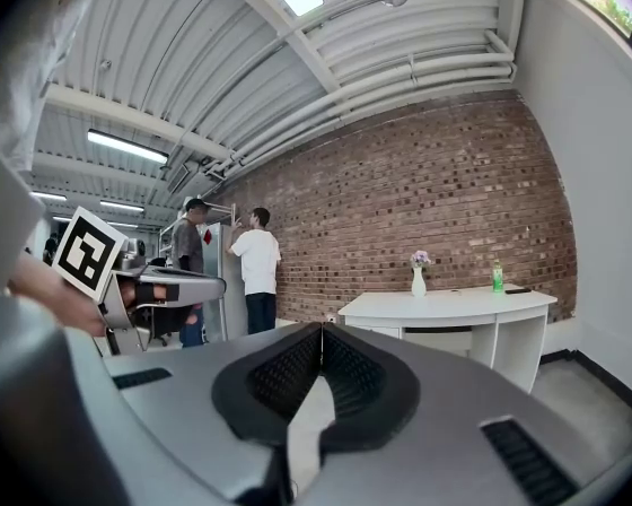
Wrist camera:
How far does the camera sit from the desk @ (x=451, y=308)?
2.3 ft
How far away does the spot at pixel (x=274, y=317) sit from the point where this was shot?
5.6 ft
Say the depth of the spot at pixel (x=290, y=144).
5.9 ft
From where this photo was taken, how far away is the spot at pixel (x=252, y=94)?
4.6 ft
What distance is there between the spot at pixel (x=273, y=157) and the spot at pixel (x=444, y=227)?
7.4 ft
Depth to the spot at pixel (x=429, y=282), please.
3.9 ft
